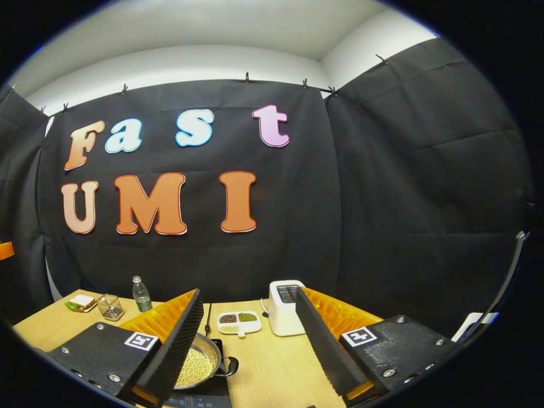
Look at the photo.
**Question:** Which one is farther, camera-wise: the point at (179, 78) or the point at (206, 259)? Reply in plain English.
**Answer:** The point at (179, 78), I'd say.

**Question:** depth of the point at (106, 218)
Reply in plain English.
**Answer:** I'd say 699 millimetres.

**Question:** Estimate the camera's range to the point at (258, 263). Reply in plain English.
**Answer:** 905 millimetres, roughly.

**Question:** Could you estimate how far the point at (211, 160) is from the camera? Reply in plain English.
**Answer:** The point at (211, 160) sits about 875 millimetres away.

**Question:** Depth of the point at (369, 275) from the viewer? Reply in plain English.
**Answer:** Around 838 millimetres.

